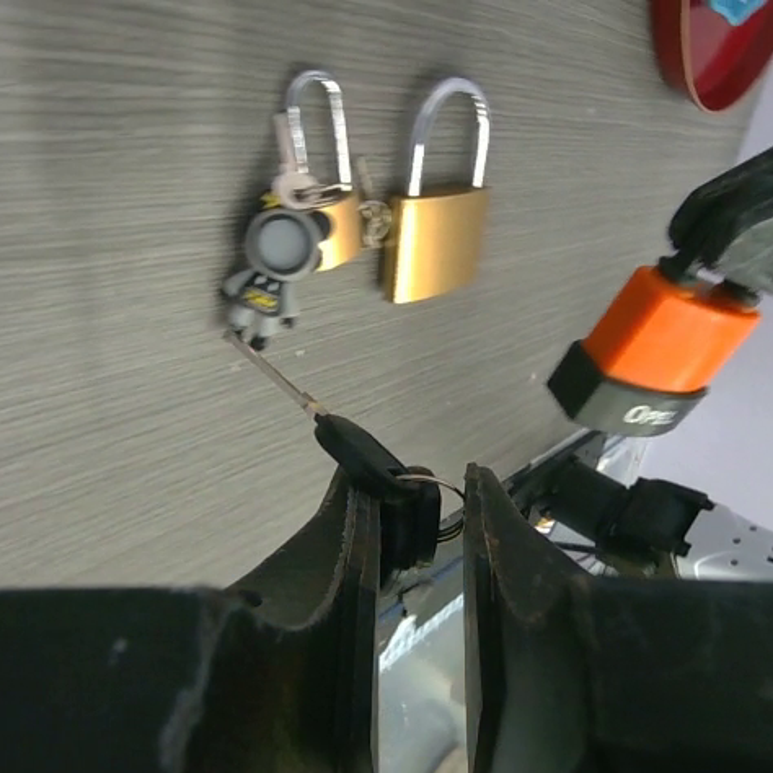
Q: What does the padlock at (434, 240) measure lengthwise in cm?
A: I'd put the padlock at (434, 240) at 9.9 cm.
